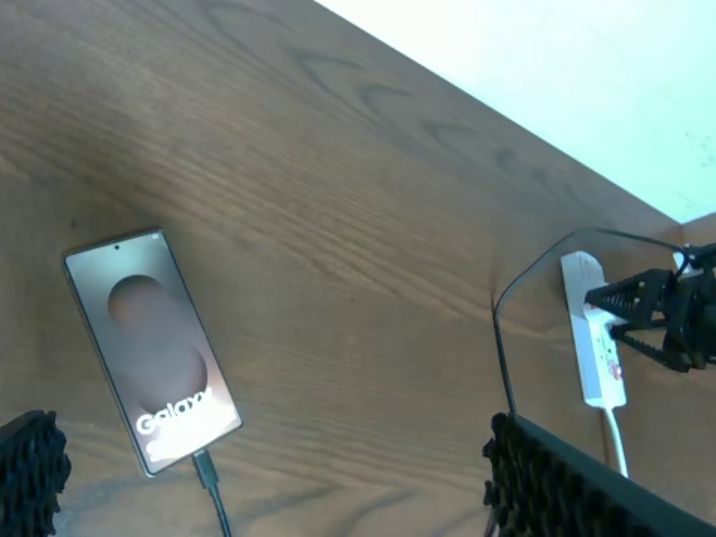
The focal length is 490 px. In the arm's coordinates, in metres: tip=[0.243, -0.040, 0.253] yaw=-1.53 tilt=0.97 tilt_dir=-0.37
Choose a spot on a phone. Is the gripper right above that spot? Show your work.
Phone: pixel (158, 363)
Going straight down, the gripper lands at: (72, 460)
Offset right in the picture ≈ 0.045 m
Offset up in the picture ≈ 0.065 m
Picture right, in the arm's axes = (cos(yaw), sin(yaw)) = (cos(-1.53), sin(-1.53)) = (0.041, -0.999)
Picture up, in the arm's axes = (-sin(yaw), cos(yaw)) = (0.999, 0.041)
Move = offset right * picture right + offset up * picture up = 0.045 * (0.041, -0.999) + 0.065 * (0.999, 0.041) = (0.067, -0.042) m
Goal = tip + move = (0.243, -0.040) + (0.067, -0.042) = (0.310, -0.082) m
Distance to move = sqrt(0.067^2 + (-0.042)^2) = 0.079 m
Lined up (within 0.02 m)? 0.079 >= 0.02, so no
